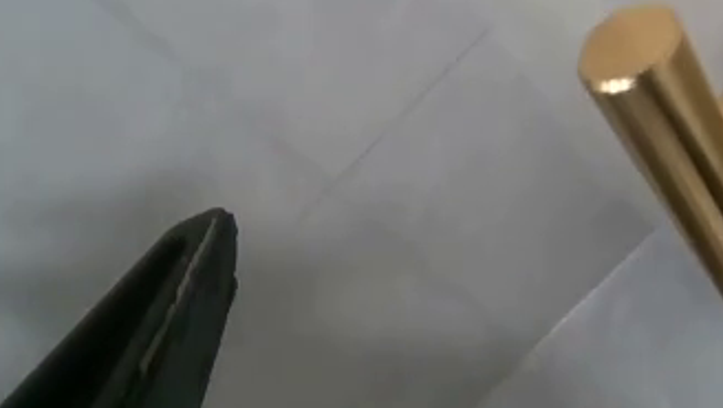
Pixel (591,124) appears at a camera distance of 27.9 in.
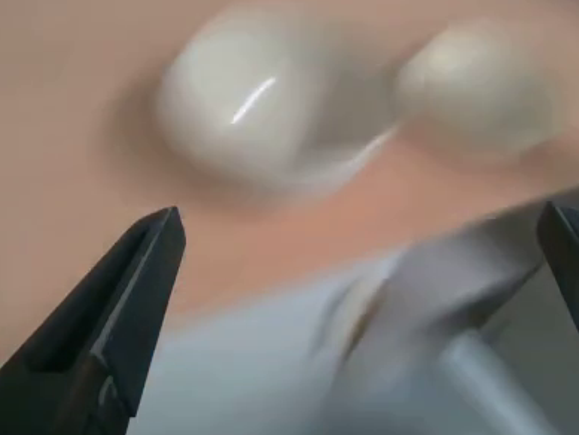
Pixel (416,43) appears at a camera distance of 19.0 in.
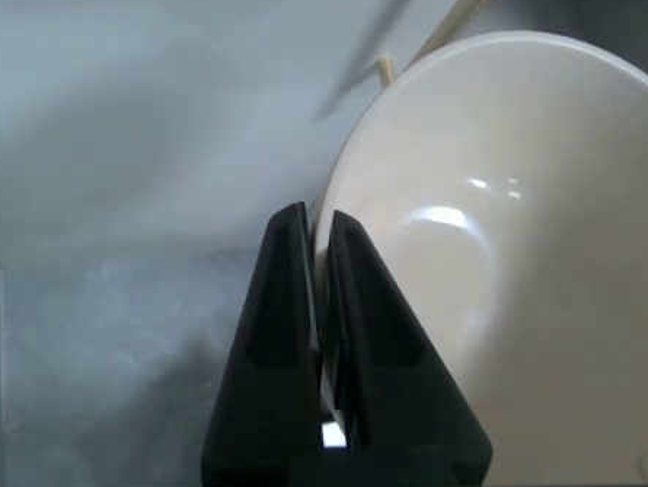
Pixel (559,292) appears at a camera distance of 6.7 in.
